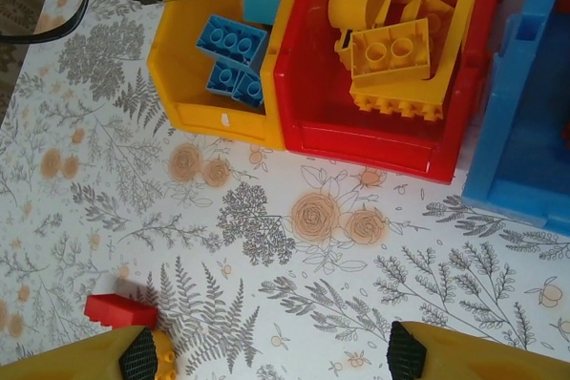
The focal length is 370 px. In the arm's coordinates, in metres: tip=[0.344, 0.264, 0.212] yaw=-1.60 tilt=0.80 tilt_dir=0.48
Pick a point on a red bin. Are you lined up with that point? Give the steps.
Red bin: at (369, 142)
Spot straight below the gripper: (393, 305)
Error right in the picture ~ 0.002 m
Error up in the picture ~ 0.106 m
Picture right, in the arm's axes = (cos(yaw), sin(yaw)) = (cos(-1.60), sin(-1.60)) = (-0.029, -1.000)
Picture up, in the arm's axes = (-sin(yaw), cos(yaw)) = (1.000, -0.029)
Move = error right * picture right + error up * picture up = 0.002 * (-0.029, -1.000) + 0.106 * (1.000, -0.029) = (0.106, -0.005) m
Target = tip + move = (0.344, 0.264) + (0.106, -0.005) = (0.450, 0.259) m
Length of the move = sqrt(0.106**2 + (-0.005)**2) = 0.106 m
Lined up (within 0.02 m)? 0.106 >= 0.02, so no
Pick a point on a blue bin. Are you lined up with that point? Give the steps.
Blue bin: at (522, 161)
Spot straight below the gripper: (393, 305)
Error right in the picture ~ 0.090 m
Error up in the picture ~ 0.090 m
Picture right, in the arm's axes = (cos(yaw), sin(yaw)) = (cos(-1.60), sin(-1.60)) = (-0.029, -1.000)
Picture up, in the arm's axes = (-sin(yaw), cos(yaw)) = (1.000, -0.029)
Move = error right * picture right + error up * picture up = 0.090 * (-0.029, -1.000) + 0.090 * (1.000, -0.029) = (0.087, -0.093) m
Target = tip + move = (0.344, 0.264) + (0.087, -0.093) = (0.431, 0.171) m
Length of the move = sqrt(0.087**2 + (-0.093)**2) = 0.127 m
Lined up (within 0.02 m)? 0.127 >= 0.02, so no
